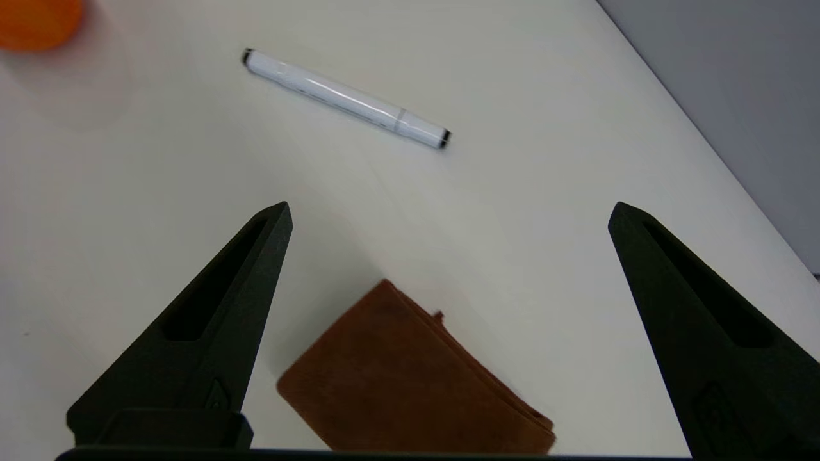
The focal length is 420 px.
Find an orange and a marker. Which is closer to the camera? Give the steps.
Orange: pixel (34, 22), depth ≈ 26.4 cm
Marker: pixel (346, 98), depth ≈ 30.0 cm
Depths: 26.4 < 30.0
Closer to the camera: orange
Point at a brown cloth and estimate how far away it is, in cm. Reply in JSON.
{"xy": [410, 390], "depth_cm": 25.2}
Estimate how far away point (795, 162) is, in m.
0.280
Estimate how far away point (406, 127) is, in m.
0.301
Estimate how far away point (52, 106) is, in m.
0.293
